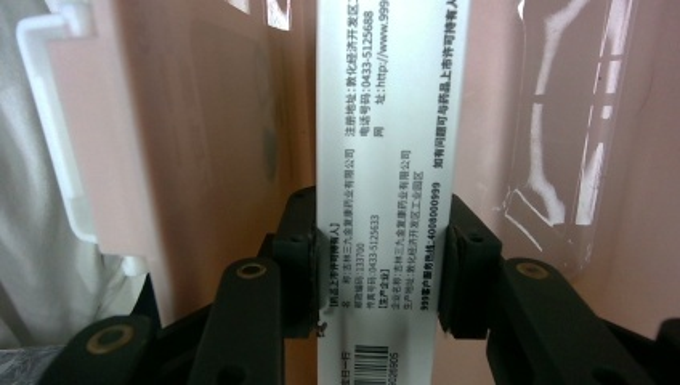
[request] Based on this photo, what's the distance between the point at [613, 236] and the point at [507, 133]?
(A) 0.054 m (B) 0.080 m (C) 0.037 m (D) 0.025 m
[reply] B
[request] At what distance from the camera does the point at [371, 85] appear?
(A) 0.164 m (B) 0.271 m (C) 0.100 m (D) 0.060 m
[reply] D
[request] Say whether the point at [566, 249] is located less than 0.4 m from the camera that shot this.
(A) Yes (B) No
[reply] A
[request] Depth-wise, which is further back, the point at [613, 236] or the point at [509, 361]?
(A) the point at [613, 236] (B) the point at [509, 361]
[reply] A
